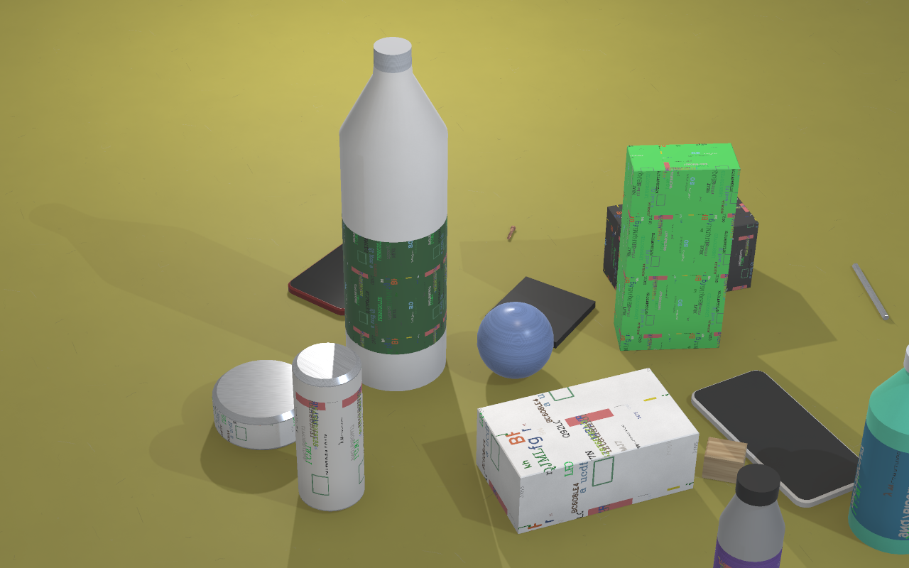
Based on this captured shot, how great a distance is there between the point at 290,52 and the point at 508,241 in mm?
451

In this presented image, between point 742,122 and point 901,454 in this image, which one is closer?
point 901,454

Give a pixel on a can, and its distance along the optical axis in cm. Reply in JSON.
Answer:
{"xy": [256, 405], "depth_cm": 147.8}

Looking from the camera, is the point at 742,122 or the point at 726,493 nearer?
the point at 726,493

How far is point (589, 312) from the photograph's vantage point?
5.403ft

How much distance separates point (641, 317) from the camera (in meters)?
1.580

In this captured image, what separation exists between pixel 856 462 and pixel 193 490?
539 mm

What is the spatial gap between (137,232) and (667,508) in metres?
0.617

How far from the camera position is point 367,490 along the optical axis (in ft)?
4.749

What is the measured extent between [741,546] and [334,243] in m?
0.615

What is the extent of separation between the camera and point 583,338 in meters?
1.616

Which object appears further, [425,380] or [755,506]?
[425,380]

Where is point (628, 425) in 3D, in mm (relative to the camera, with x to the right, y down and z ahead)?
(138, 112, 1424)

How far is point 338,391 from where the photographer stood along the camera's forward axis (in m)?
1.353

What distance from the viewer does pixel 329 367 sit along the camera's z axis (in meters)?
1.360

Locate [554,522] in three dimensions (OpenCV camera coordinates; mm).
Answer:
(79, 188, 1415)

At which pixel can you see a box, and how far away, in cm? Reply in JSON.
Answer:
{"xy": [585, 449], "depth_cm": 139.9}

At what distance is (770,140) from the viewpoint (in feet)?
6.240

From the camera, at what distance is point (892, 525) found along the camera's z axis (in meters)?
1.377
